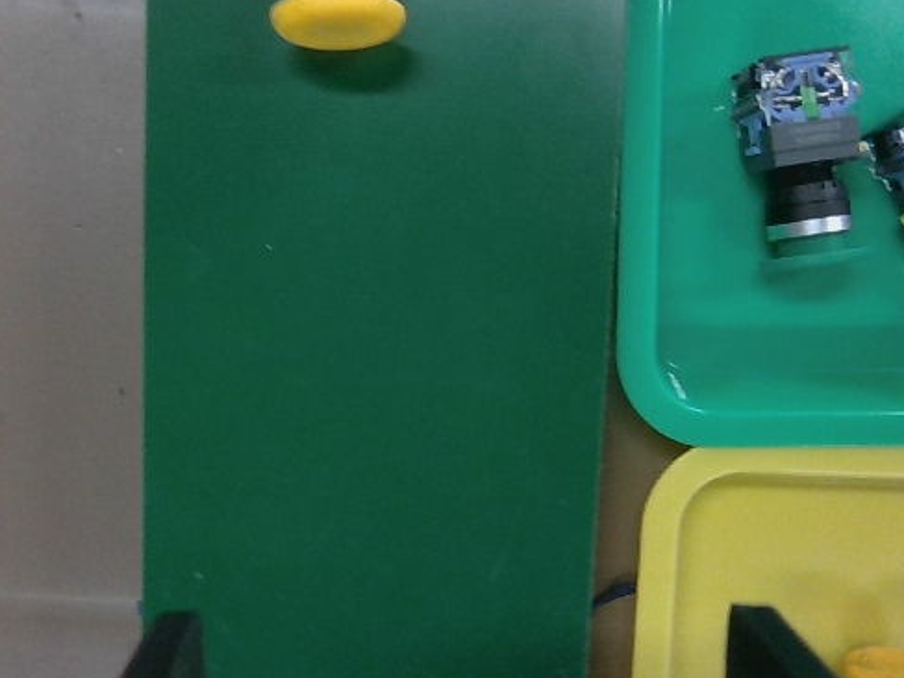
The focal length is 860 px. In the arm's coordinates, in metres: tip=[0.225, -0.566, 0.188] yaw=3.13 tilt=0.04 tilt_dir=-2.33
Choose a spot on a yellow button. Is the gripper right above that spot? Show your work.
Yellow button: at (338, 13)
Spot straight below the gripper: (426, 474)
Offset right in the picture ~ -0.025 m
Offset up in the picture ~ 0.140 m
Picture right, in the arm's axes = (cos(yaw), sin(yaw)) = (cos(3.13), sin(3.13)) = (-1.000, 0.012)
Picture up, in the arm's axes = (-sin(yaw), cos(yaw)) = (-0.012, -1.000)
Move = offset right * picture right + offset up * picture up = -0.025 * (-1.000, 0.012) + 0.140 * (-0.012, -1.000) = (0.023, -0.140) m
New position = tip + move = (0.225, -0.566) + (0.023, -0.140) = (0.248, -0.706) m
Distance to move = sqrt(0.023**2 + (-0.140)**2) = 0.142 m
Lined up (within 0.02 m)? 0.142 >= 0.02, so no
